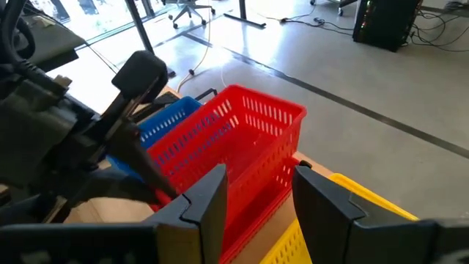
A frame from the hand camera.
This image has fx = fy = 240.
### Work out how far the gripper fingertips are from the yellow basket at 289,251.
That's about 22.1 cm.

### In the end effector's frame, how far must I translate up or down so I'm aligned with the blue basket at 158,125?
It's 7.5 cm down.

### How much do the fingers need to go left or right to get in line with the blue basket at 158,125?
It comes to 14.9 cm left.

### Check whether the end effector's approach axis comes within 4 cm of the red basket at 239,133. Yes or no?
No

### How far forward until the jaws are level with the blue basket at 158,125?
29.1 cm.

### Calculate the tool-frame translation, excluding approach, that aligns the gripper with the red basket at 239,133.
Shift 0.9 cm left and 8.4 cm down.

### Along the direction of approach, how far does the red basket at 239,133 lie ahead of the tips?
27.5 cm or so.

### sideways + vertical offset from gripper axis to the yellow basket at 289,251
Shift 4.9 cm right and 17.8 cm down.

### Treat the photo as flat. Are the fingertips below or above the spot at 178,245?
The fingertips appear above the spot at 178,245 in the photo.

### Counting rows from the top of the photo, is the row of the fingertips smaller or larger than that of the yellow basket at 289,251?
The row number is smaller for the fingertips.

